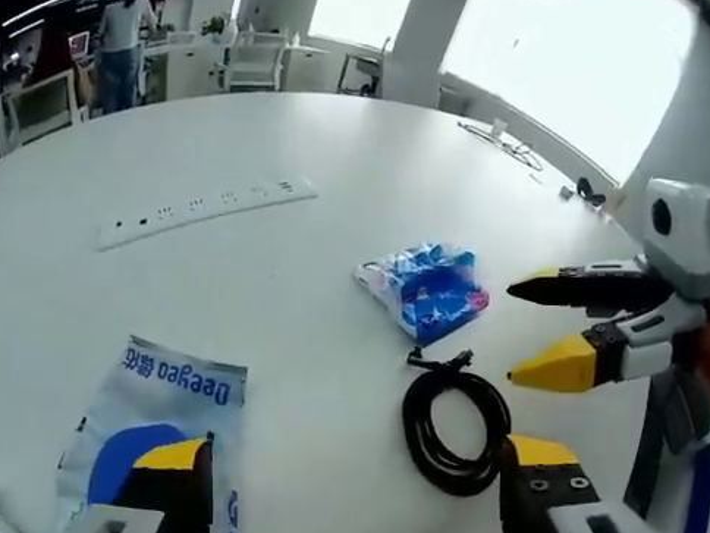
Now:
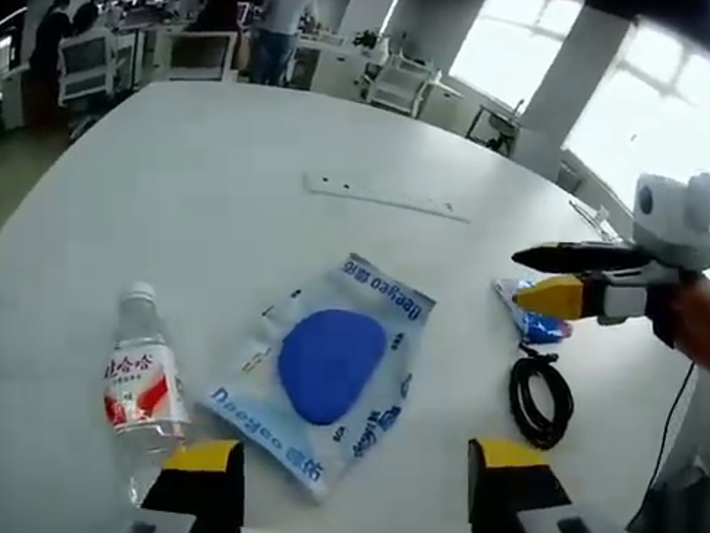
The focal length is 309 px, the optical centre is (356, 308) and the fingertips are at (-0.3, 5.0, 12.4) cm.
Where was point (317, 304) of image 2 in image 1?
[107, 429]
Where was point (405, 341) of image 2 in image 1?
[218, 442]
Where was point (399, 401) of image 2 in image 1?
[232, 530]
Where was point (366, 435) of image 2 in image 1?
out of view
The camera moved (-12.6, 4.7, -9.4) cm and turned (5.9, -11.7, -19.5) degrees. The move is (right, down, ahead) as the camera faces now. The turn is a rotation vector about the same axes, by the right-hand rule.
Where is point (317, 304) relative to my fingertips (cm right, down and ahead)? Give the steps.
Match in image 1: (107, 429)
Lens distortion: too large to triangulate
Depth by eye: about 27.1 cm
Right of the camera = (x - centre x) * depth / focal length = (317 - 356) * 27.1 / 309 = -3.4 cm
Down from the camera = (y - centre y) * depth / focal length = (304 - 308) * 27.1 / 309 = -0.4 cm
Offset = (right, down, depth) - fingertips = (-3.4, -0.4, 27.1) - (-0.3, 5.0, 12.4) = (-3.1, -5.4, 14.7) cm
Would the fingertips close on that exact spot? no
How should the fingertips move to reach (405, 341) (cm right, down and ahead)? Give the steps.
Match in image 1: (218, 442)
Lens distortion: too large to triangulate
Depth by eye: about 28.2 cm
Right of the camera = (x - centre x) * depth / focal length = (405 - 356) * 28.2 / 309 = 4.5 cm
Down from the camera = (y - centre y) * depth / focal length = (341 - 308) * 28.2 / 309 = 3.0 cm
Offset = (right, down, depth) - fingertips = (4.5, 3.0, 28.2) - (-0.3, 5.0, 12.4) = (4.8, -2.0, 15.8) cm
Would the fingertips close on that exact spot? no
